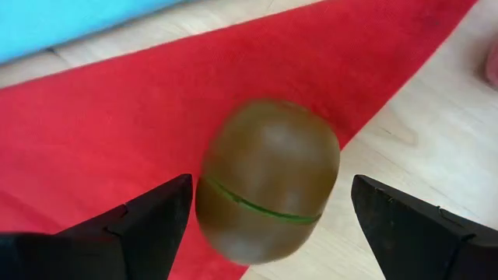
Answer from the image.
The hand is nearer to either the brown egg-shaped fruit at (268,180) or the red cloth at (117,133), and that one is the brown egg-shaped fruit.
